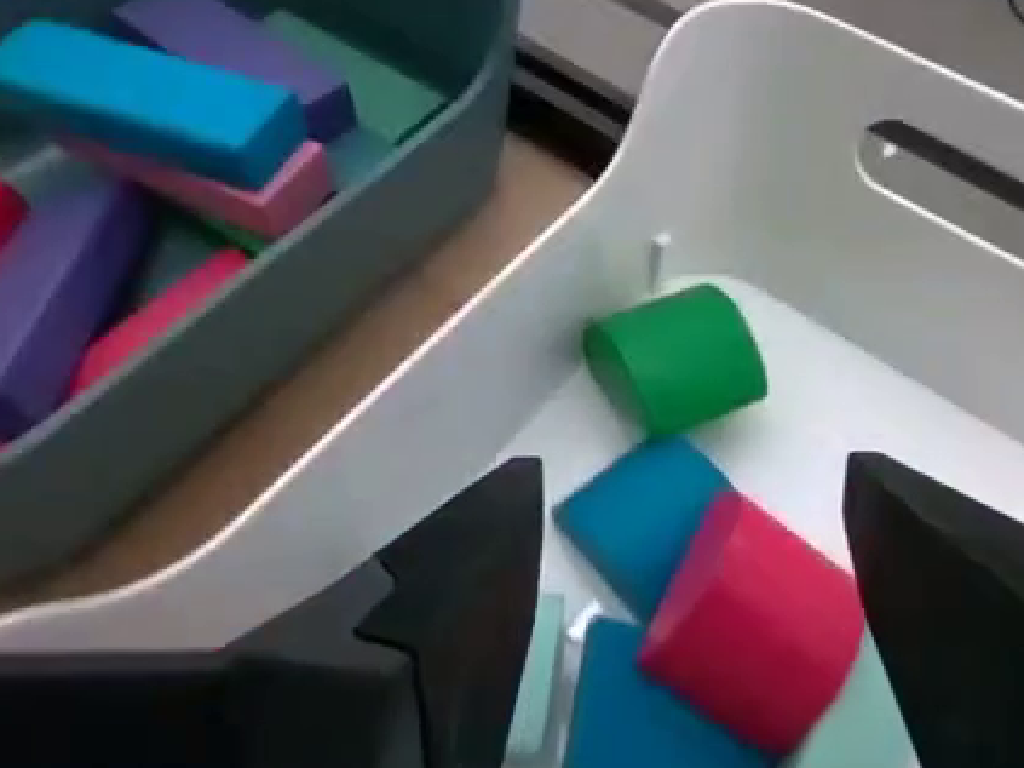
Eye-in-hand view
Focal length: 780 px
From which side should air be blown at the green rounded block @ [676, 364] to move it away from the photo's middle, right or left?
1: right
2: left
2
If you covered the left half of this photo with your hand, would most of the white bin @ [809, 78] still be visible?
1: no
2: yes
2
